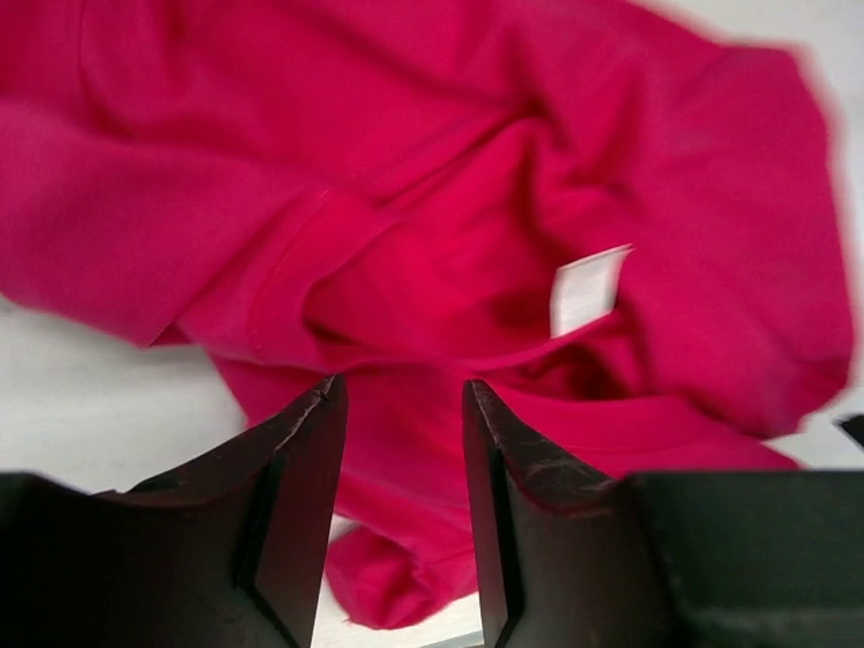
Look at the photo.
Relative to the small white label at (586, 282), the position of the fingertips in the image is lower.
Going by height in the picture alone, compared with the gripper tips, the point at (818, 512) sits lower.
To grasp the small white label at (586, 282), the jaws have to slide right.
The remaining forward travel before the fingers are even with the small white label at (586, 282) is 49 mm.
